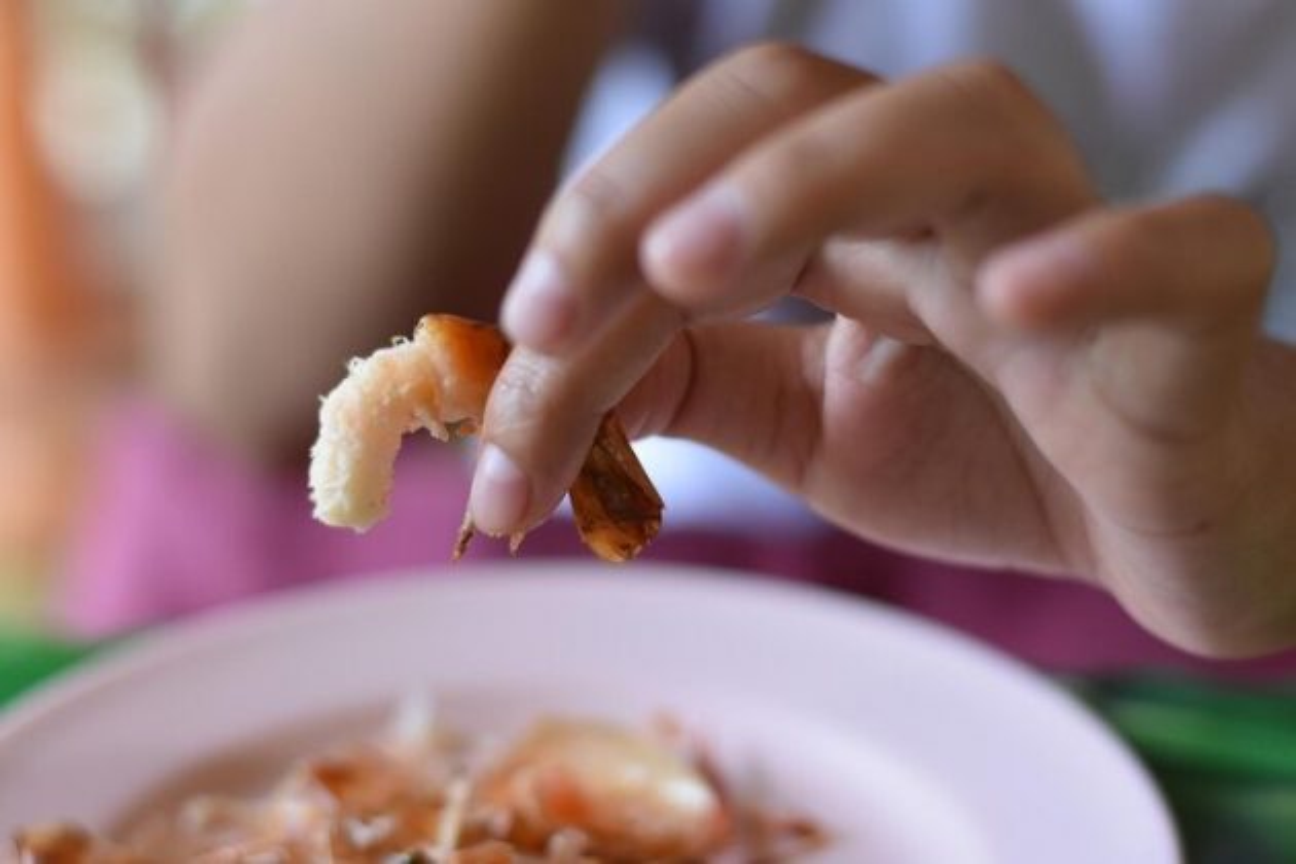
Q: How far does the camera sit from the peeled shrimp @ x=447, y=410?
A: 15.7 inches
